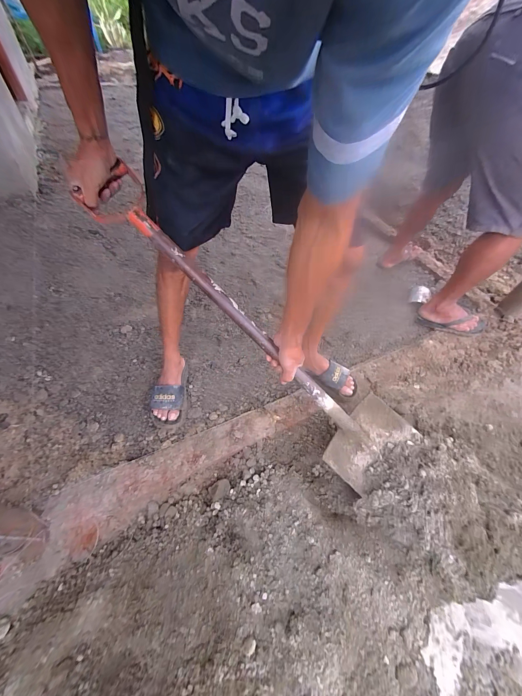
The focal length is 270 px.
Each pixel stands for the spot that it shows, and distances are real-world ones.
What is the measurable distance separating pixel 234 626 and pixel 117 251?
147.5 cm

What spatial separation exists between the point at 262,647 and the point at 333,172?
0.689 meters

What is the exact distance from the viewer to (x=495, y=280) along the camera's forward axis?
132.3 cm

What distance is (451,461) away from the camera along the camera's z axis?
0.612m

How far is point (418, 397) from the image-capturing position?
2.920 feet

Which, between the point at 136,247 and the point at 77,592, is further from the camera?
the point at 136,247

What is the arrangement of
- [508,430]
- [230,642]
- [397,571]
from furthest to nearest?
[508,430] > [397,571] > [230,642]

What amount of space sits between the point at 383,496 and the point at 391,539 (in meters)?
0.076

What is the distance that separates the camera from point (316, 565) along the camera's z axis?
50.8 cm

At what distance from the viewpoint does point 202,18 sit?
0.715 feet

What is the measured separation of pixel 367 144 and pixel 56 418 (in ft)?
3.270

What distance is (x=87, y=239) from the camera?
1.339m

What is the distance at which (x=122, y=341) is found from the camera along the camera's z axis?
1.008 meters

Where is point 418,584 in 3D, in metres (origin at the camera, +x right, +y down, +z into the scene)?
(0.278, 0.417, 0.475)

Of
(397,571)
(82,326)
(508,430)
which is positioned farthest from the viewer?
(82,326)

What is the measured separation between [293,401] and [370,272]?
87.6 centimetres

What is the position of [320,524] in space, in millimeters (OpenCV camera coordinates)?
(130, 386, 590)

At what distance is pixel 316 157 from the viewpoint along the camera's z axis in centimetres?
26.6

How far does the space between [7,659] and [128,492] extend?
343mm

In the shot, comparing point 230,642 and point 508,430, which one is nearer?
point 230,642

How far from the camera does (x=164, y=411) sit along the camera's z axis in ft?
2.671

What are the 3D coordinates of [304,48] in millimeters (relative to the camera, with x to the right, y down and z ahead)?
(35, -244, 220)

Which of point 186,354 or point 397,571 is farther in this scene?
point 186,354
